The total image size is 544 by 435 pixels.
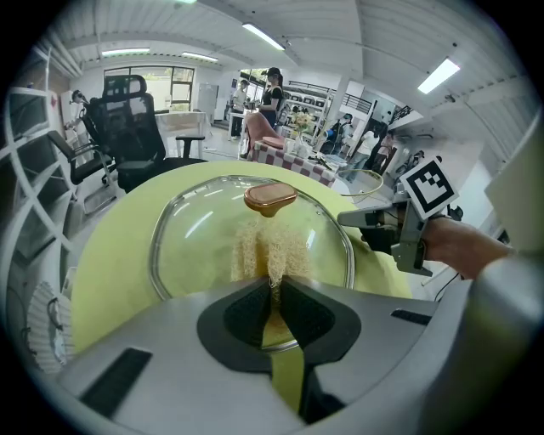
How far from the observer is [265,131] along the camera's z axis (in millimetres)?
1219

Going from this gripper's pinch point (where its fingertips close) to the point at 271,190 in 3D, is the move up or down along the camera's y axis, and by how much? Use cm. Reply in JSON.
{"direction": "up", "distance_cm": 8.2}

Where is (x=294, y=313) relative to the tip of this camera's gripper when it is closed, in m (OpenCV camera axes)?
(0.009, 0.022, -0.028)

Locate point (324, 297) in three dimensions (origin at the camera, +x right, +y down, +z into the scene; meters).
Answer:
(0.031, 0.051, 0.065)

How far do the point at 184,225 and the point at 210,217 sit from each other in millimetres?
41

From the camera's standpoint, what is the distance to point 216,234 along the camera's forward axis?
17.2 cm

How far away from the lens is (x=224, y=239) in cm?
17.0

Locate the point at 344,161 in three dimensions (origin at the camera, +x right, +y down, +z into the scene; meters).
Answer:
(0.734, -0.520, 1.136)

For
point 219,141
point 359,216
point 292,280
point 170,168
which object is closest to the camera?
point 292,280

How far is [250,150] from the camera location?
0.934 meters

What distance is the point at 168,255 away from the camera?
130 millimetres

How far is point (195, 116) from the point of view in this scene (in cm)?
119.9

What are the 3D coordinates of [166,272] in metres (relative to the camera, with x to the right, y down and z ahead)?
(-0.122, 0.068, 0.116)

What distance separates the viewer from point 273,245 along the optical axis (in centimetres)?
11.6

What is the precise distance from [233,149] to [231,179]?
293.4 cm

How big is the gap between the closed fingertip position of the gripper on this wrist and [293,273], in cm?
1.3

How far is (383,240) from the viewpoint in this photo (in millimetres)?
176

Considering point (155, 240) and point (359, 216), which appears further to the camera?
point (359, 216)

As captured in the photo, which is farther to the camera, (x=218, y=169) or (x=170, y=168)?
(x=170, y=168)

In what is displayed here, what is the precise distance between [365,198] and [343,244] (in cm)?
297.3

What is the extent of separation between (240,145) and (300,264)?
3369mm

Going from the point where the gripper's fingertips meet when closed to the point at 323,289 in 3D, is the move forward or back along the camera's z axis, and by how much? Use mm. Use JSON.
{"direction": "back", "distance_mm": 35}

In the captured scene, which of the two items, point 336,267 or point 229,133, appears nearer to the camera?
point 336,267

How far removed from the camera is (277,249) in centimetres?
11.5

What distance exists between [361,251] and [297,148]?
32.39 inches

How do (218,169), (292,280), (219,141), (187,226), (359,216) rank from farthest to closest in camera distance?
(219,141) > (218,169) > (359,216) > (187,226) > (292,280)

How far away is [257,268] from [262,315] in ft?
0.135
